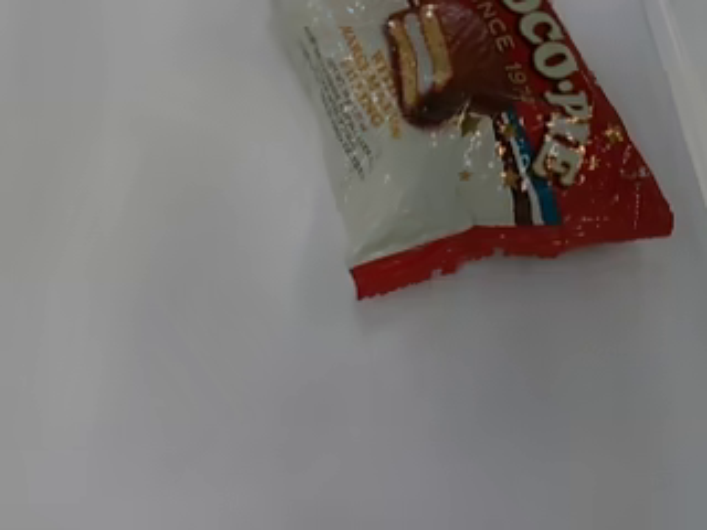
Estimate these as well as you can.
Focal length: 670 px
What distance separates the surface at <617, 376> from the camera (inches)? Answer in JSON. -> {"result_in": 13.0}
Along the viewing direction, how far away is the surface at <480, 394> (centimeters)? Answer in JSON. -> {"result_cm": 31.9}
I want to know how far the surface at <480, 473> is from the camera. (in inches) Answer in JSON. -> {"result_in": 11.9}
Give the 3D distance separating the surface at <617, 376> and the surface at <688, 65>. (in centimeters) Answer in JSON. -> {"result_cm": 22.0}
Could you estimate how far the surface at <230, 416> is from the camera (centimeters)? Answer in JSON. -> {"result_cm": 30.5}
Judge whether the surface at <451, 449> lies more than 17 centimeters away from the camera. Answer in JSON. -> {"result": true}
